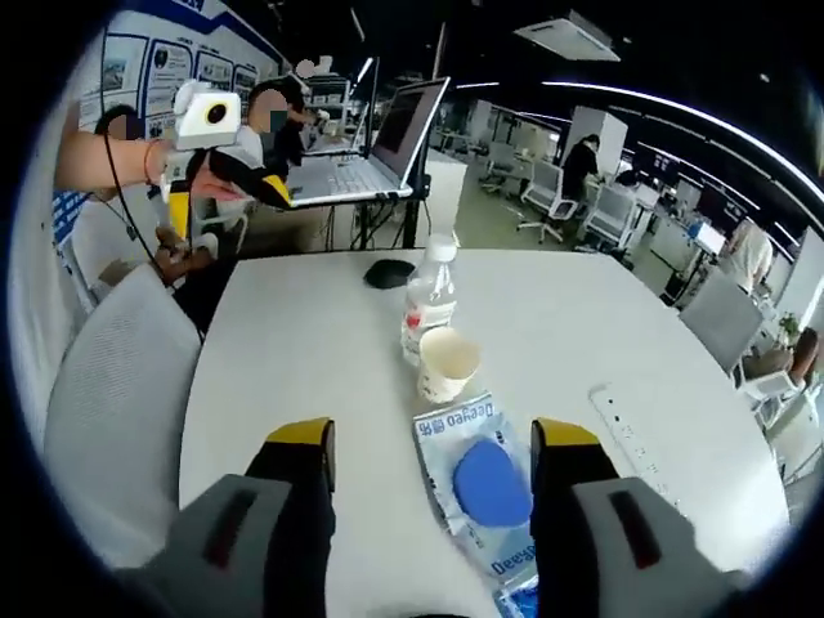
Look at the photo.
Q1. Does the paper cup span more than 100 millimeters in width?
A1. No

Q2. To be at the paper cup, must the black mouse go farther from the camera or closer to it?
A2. Closer

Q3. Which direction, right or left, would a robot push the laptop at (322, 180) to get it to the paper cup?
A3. Right

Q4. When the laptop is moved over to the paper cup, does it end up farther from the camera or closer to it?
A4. Closer

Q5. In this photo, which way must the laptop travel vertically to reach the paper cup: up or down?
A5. Down

